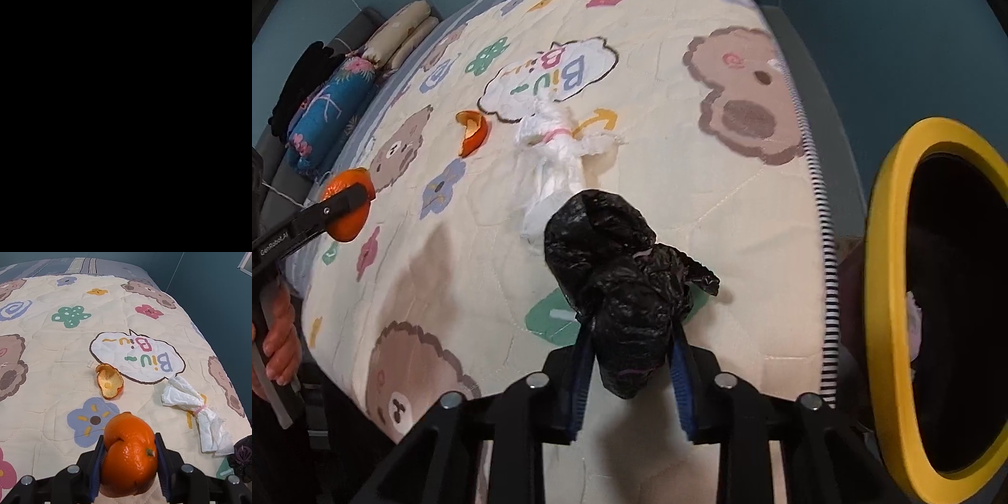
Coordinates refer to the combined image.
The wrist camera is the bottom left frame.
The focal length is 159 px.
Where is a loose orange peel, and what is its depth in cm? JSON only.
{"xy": [110, 385], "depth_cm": 26.2}
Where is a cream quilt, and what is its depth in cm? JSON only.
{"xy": [26, 385], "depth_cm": 22.1}
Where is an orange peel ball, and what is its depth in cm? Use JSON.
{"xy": [129, 454], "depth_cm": 8.7}
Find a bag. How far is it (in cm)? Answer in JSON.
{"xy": [248, 454], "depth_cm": 18.9}
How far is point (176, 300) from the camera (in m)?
1.239
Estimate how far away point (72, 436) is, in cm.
20.0
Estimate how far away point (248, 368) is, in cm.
61.6
